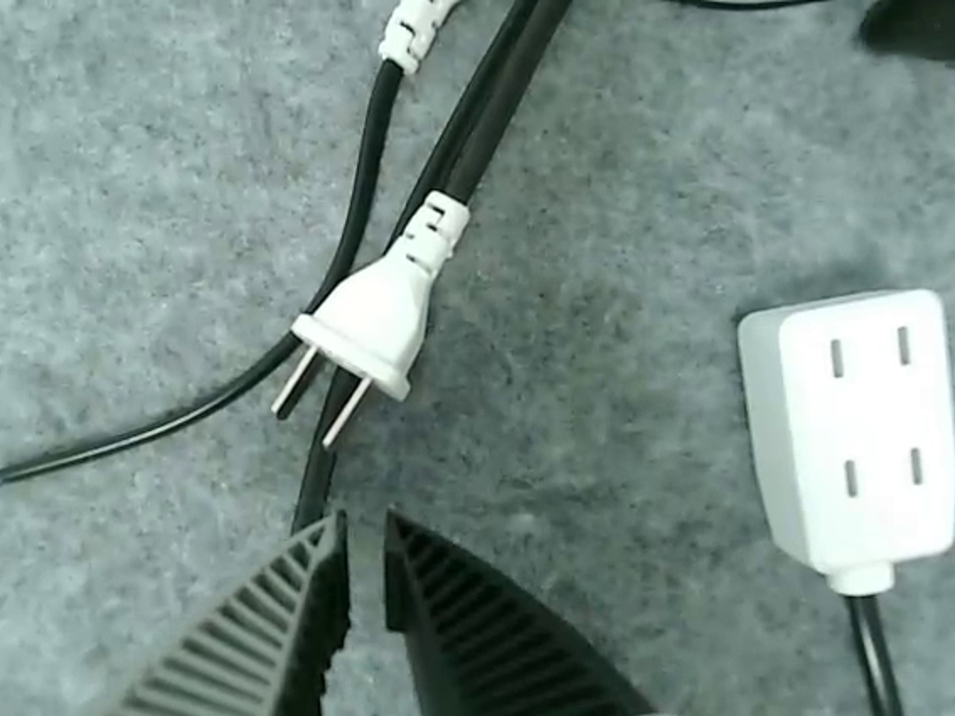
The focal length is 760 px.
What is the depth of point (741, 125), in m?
0.136
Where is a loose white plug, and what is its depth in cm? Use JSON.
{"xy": [374, 325], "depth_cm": 12.1}
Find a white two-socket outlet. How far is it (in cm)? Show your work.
Pixel: (849, 442)
Endpoints: (837, 299), (872, 562)
Span in the image = √((872 - 837)² + (562 - 299)²) = 265 px
Physical span ≈ 4.2 cm
Depth = focal length × physical span / span in the image = 760 × 4.2 / 265 = 12.0 cm
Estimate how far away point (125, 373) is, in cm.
13.2
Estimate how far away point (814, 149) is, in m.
0.136
